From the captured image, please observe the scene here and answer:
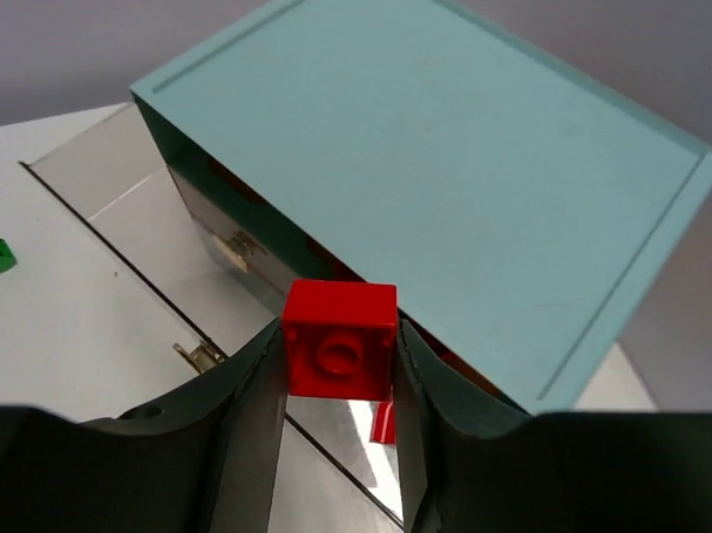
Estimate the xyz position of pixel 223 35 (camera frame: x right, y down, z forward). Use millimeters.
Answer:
(-95, -165, 332)

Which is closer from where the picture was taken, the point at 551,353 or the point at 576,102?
the point at 551,353

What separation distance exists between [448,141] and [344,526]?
332 millimetres

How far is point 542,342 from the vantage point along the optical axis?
0.237 m

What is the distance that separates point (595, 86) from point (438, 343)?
0.231 metres

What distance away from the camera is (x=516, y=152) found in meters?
0.296

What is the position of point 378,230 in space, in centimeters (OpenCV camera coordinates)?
(1.3, -2.1, 26.4)

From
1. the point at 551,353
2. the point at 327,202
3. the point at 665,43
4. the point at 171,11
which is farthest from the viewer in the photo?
the point at 171,11

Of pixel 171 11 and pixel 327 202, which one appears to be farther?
pixel 171 11

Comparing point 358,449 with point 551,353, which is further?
point 358,449

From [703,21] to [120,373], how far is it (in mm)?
567

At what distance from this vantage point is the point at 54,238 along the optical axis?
1.672ft

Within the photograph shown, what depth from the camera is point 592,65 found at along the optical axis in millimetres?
430

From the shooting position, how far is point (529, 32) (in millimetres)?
500

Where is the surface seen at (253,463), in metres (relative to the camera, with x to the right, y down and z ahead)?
(-0.021, 0.041, 0.094)

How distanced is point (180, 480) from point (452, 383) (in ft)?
0.182

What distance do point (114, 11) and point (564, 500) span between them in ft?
2.203

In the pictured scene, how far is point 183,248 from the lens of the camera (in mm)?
513

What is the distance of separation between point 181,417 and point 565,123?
318 millimetres

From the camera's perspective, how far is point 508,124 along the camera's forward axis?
0.307m

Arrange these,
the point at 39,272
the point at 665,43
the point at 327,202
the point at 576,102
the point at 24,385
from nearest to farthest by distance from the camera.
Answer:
the point at 327,202
the point at 576,102
the point at 665,43
the point at 24,385
the point at 39,272

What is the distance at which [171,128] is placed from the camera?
30.3cm

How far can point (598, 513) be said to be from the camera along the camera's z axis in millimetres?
30
